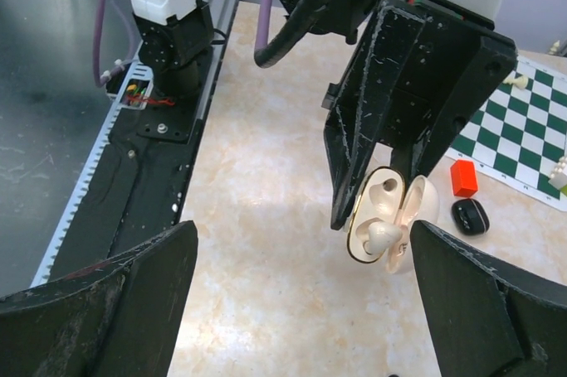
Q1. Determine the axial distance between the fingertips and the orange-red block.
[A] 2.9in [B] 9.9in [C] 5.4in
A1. [B]

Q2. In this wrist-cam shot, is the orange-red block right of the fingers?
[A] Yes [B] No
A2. [A]

